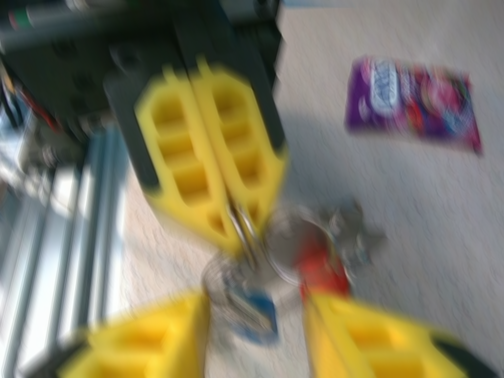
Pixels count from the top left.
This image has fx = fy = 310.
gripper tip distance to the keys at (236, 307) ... 0.024m
